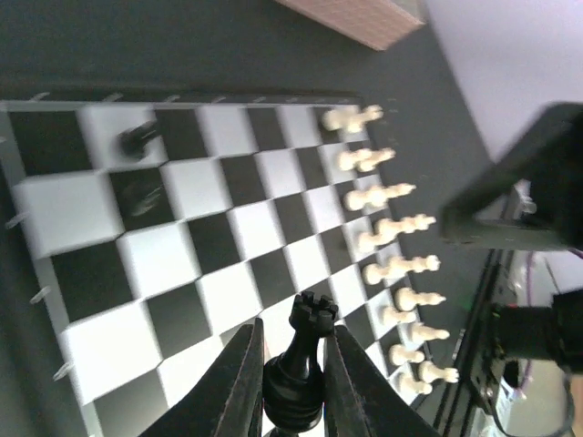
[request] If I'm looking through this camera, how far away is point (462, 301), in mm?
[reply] Estimated at 416mm.
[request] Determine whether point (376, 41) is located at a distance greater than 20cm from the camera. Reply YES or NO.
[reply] YES
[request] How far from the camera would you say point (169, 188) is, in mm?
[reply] I'd say 186mm.
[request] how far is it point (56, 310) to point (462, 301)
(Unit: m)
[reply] 0.405m
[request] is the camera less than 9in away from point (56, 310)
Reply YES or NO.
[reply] YES
